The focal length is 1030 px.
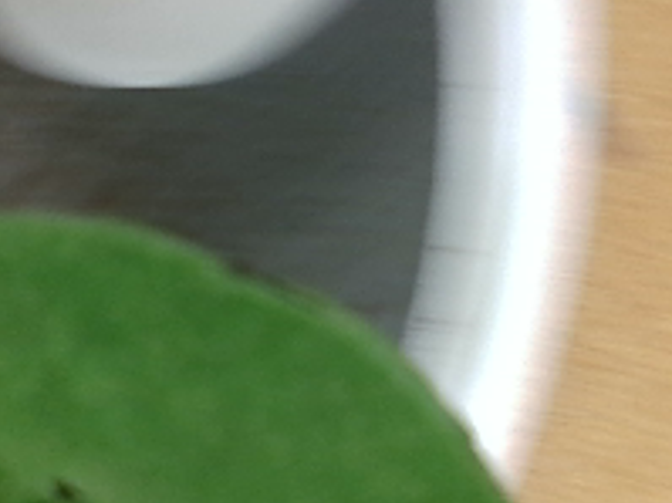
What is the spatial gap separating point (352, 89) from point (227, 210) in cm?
2.9

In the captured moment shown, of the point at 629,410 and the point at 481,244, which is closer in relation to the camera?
the point at 481,244

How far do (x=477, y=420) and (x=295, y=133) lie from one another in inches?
2.08

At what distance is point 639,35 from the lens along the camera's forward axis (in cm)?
38.6

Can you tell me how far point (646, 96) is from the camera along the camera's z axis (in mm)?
385

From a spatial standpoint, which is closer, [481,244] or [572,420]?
[481,244]

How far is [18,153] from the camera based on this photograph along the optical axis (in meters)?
0.154

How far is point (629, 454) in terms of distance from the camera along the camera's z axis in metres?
0.371

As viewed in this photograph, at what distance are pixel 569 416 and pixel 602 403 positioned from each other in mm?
14

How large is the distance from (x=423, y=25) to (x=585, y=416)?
232 mm

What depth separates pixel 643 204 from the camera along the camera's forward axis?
1.250 feet

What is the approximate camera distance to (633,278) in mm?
377

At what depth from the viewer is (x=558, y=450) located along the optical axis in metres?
0.364

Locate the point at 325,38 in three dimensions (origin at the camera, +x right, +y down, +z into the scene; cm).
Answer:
(-0.2, -3.4, 16.6)

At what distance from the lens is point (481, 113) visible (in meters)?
0.169

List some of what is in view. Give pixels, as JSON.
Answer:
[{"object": "green lid", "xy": [109, 433]}]

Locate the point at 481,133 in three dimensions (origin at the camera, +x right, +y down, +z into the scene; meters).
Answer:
(0.024, -0.019, 0.169)
